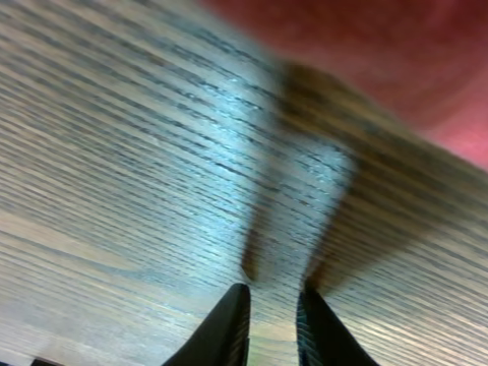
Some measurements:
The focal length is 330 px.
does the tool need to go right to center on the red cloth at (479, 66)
yes
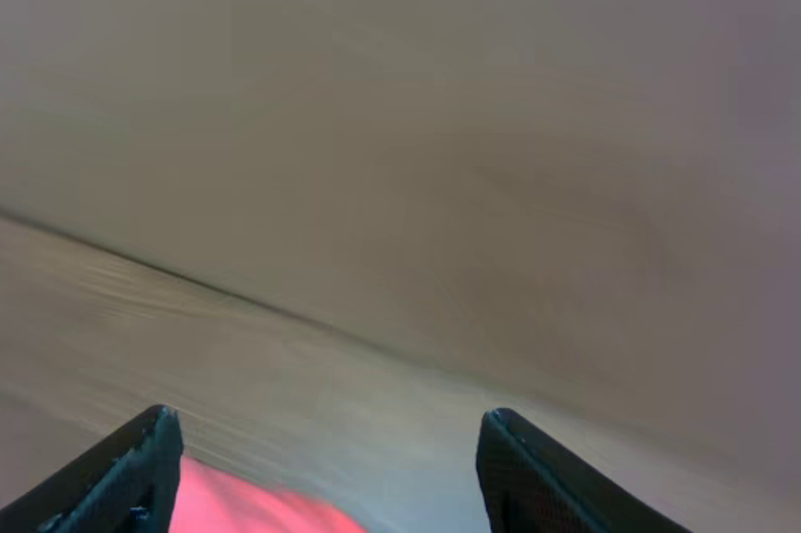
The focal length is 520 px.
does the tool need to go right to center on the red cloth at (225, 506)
no
